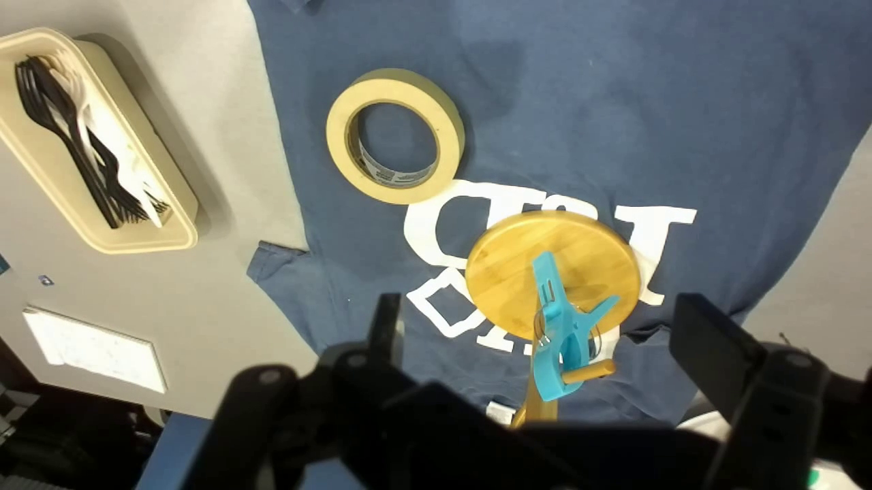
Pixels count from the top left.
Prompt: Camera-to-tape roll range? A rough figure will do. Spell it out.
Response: thirty-seven centimetres

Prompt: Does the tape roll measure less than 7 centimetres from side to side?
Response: no

